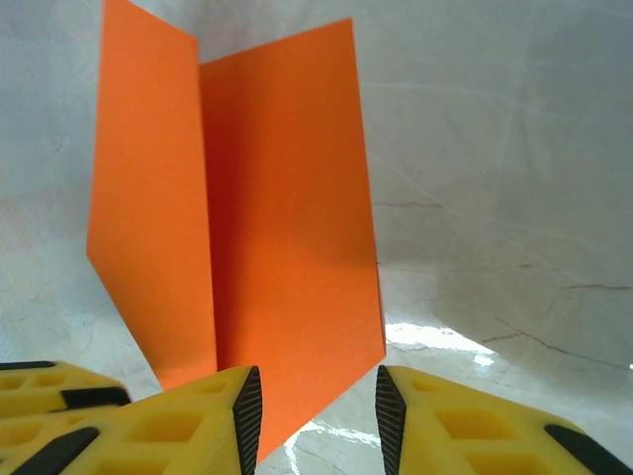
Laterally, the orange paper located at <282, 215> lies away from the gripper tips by 0.4 inches to the left.
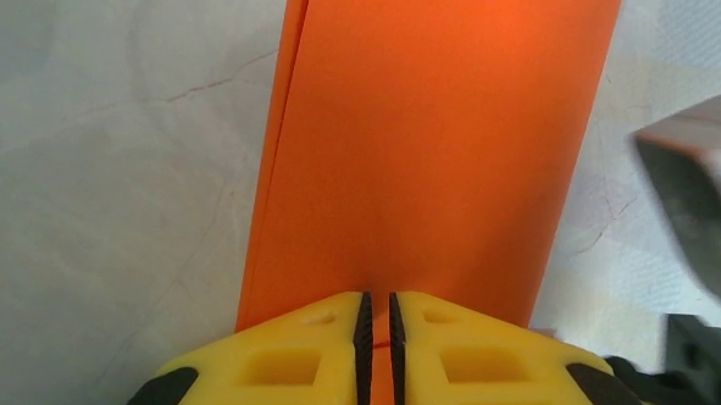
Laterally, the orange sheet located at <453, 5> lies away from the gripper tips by 0.6 inches to the right.
